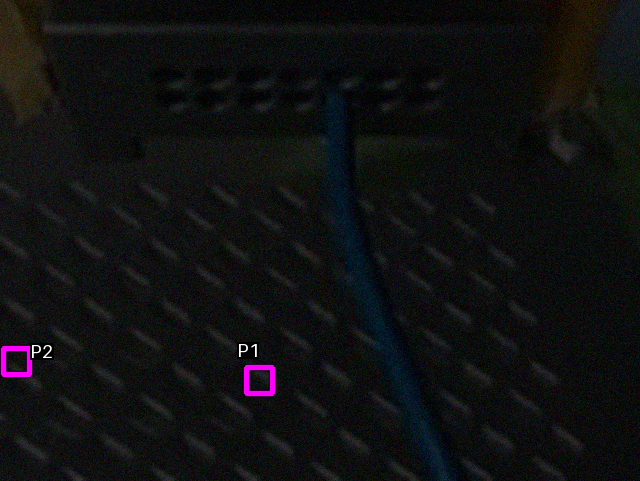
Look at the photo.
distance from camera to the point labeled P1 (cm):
36.3
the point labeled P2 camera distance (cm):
34.5
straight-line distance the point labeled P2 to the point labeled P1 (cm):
6.2
